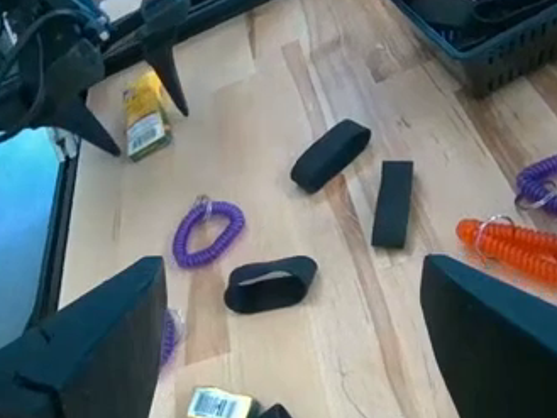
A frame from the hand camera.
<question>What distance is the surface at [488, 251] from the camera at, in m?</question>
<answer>Maybe 0.289 m.</answer>
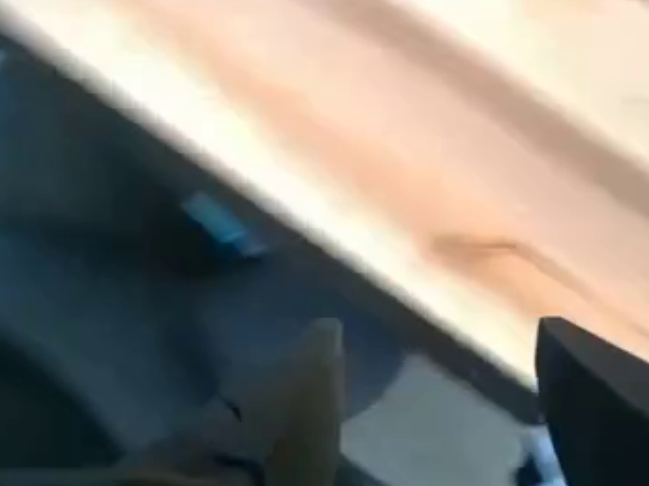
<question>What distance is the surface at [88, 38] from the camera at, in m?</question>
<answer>Maybe 0.239 m.</answer>
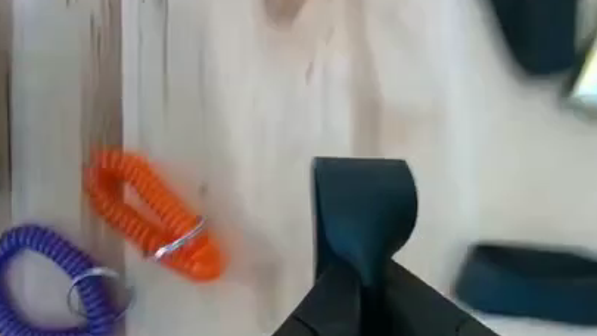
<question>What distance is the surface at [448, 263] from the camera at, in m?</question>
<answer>Maybe 0.173 m.</answer>
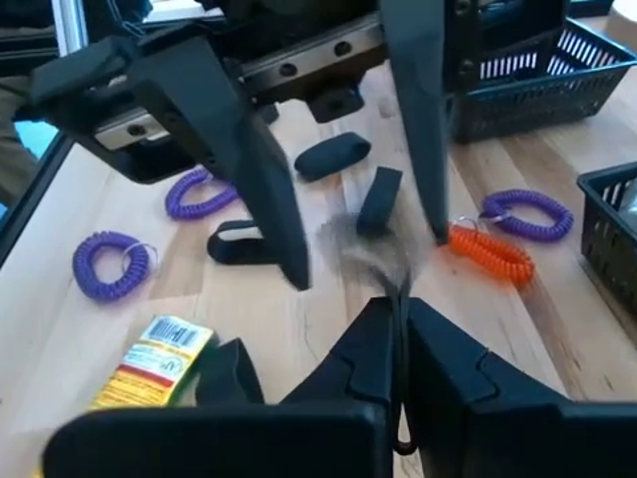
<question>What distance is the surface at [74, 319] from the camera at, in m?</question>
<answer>Maybe 0.259 m.</answer>
